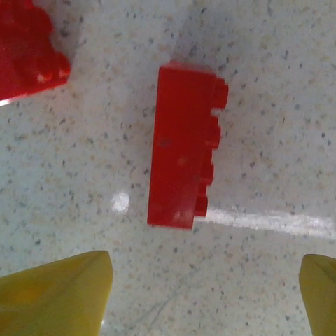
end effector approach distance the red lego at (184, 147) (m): 0.025
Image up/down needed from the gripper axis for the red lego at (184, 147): up
